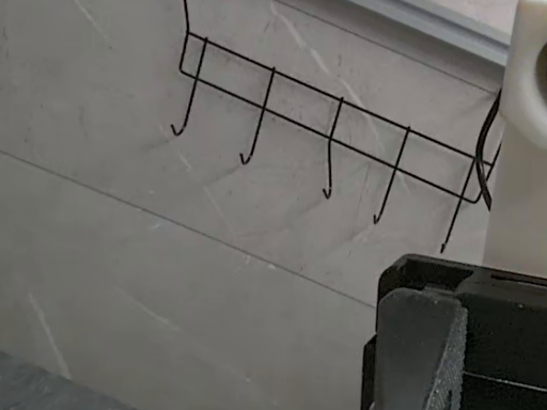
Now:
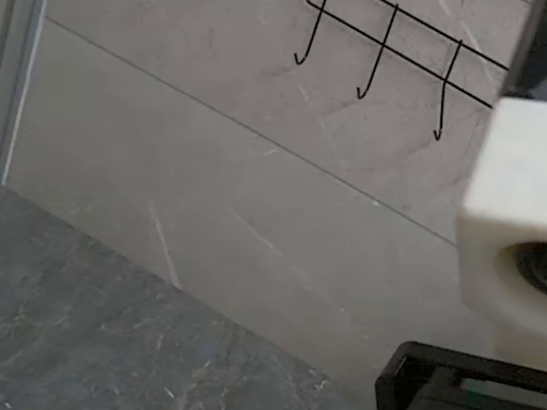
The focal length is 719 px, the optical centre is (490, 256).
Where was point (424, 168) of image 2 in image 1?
[318, 226]
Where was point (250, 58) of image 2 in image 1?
[126, 132]
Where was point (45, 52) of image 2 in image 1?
out of view
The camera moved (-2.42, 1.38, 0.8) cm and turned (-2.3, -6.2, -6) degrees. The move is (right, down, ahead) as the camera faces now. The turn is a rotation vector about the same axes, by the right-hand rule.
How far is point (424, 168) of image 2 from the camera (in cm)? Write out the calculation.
In image 1: (318, 226)
Lens distortion: small, but non-square pixels can throw off triangulation
Depth by eye ≈ 78.9 cm
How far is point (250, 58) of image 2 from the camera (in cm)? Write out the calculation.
In image 1: (126, 132)
Lens distortion: small, but non-square pixels can throw off triangulation
Depth by eye ≈ 80.1 cm
